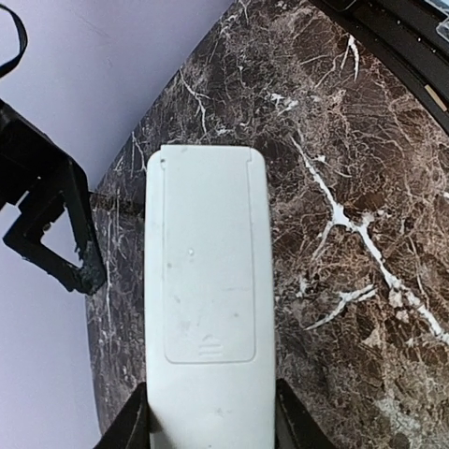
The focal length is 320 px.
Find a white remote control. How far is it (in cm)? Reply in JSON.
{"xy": [209, 281], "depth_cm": 8.4}
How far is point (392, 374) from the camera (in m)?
0.187
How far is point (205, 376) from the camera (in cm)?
7.9
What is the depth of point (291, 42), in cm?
32.7
